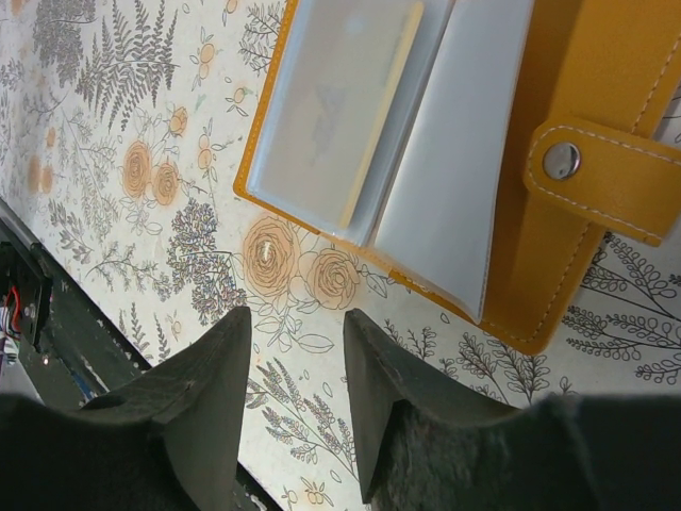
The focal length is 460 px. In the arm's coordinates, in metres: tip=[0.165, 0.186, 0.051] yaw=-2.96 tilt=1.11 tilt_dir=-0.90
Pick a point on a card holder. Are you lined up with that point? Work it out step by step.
Card holder: pixel (594, 180)
Going straight down, the gripper lands at: (379, 309)
Gap right in the picture ≈ 0.079 m
Gap up in the picture ≈ 0.037 m
Picture right, in the arm's axes = (cos(yaw), sin(yaw)) = (cos(-2.96), sin(-2.96)) = (-0.984, -0.181)
Picture up, in the arm's axes = (-sin(yaw), cos(yaw)) = (0.181, -0.984)
Move = gap right × picture right + gap up × picture up = 0.079 × (-0.984, -0.181) + 0.037 × (0.181, -0.984) = (-0.071, -0.051) m
Goal = tip + move = (0.165, 0.186) + (-0.071, -0.051) = (0.094, 0.135) m
Length of the move = √((-0.071)² + (-0.051)²) = 0.087 m
Lined up (within 0.02 m)? 0.087 ≥ 0.02, so no
